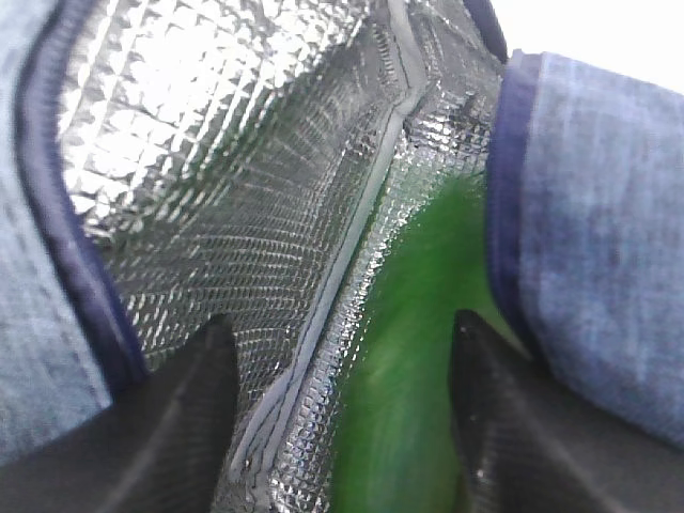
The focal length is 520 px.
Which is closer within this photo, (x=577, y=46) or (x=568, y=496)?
(x=568, y=496)

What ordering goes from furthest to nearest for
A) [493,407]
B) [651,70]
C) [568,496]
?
[651,70] > [493,407] > [568,496]

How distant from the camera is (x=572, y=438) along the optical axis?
71 millimetres

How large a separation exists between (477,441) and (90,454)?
55mm

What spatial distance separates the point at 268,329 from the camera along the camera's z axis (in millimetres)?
168

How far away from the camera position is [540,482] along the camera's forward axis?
0.200 feet

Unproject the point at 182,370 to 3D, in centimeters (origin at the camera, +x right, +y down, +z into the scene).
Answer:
(-2.8, 2.3, 9.1)

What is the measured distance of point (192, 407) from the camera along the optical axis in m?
0.084

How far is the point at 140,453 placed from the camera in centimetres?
6.8

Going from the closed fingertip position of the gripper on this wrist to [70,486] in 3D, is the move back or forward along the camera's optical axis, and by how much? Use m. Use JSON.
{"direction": "back", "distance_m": 0.061}

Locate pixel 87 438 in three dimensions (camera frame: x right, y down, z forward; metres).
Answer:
(-0.035, 0.028, 0.072)

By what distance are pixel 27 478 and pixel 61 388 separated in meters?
0.019

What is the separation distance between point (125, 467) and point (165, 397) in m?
0.020

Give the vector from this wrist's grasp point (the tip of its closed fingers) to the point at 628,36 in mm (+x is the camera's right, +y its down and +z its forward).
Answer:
(138, -122, 133)

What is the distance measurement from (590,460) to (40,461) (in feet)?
0.225

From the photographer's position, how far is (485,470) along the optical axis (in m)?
0.079

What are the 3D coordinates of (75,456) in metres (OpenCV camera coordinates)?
(-0.035, 0.028, 0.068)

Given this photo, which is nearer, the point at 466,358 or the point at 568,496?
the point at 568,496

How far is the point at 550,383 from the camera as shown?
83 millimetres

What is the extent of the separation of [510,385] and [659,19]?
235 mm

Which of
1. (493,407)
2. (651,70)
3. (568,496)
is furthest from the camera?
(651,70)

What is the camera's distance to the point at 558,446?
0.226 ft

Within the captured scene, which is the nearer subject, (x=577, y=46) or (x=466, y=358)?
(x=466, y=358)

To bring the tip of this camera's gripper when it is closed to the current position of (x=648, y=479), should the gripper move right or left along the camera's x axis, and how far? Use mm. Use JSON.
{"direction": "right", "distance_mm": 36}

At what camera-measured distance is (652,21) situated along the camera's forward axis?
0.247m

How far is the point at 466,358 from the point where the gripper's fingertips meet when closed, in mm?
33
